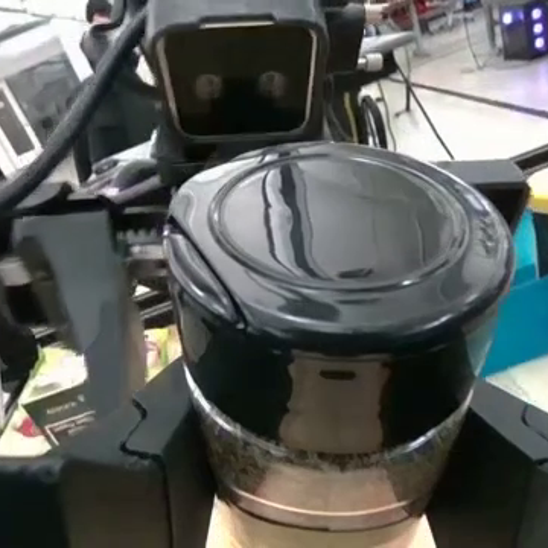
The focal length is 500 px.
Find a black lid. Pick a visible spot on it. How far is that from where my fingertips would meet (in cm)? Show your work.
Where the fingertips would meet: pixel (314, 361), depth ~ 10.9 cm
Black lid: pixel (343, 248), depth ~ 5.8 cm
Ahead = object depth - fingertip depth = 5.8 - 10.9 = -5.1 cm
Right of the fingertips ~ -0.2 cm
Down from the fingertips ~ -2.2 cm
Distance = sqrt(ahead**2 + right**2 + down**2) = sqrt((-5.1)**2 + (-0.2)**2 + (-2.2)**2) = 5.6 cm
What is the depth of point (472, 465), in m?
0.071
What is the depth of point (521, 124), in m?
3.018
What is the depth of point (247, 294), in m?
0.053
